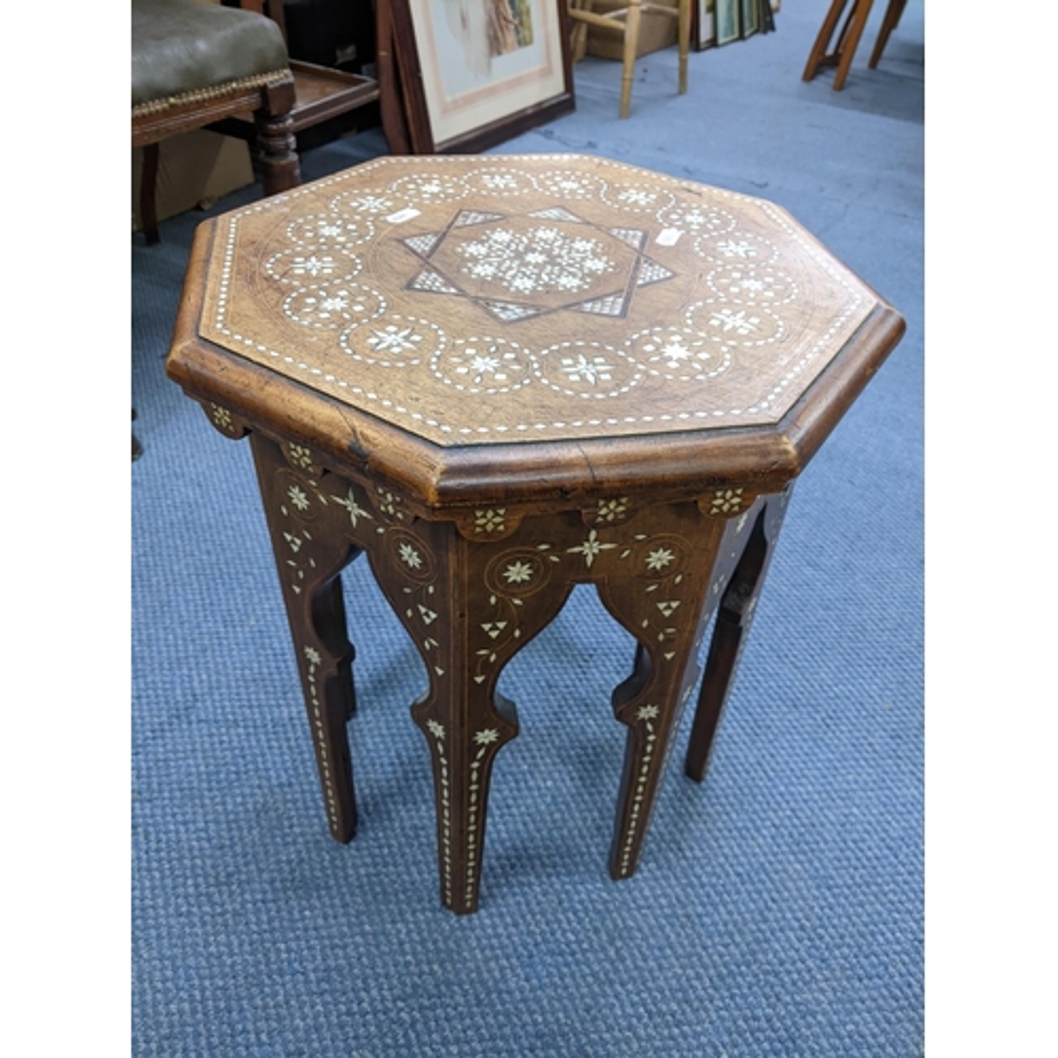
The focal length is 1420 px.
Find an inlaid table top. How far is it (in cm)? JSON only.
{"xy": [532, 320], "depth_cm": 88.8}
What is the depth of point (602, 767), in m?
1.205
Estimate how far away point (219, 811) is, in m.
1.156
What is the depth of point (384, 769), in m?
1.194
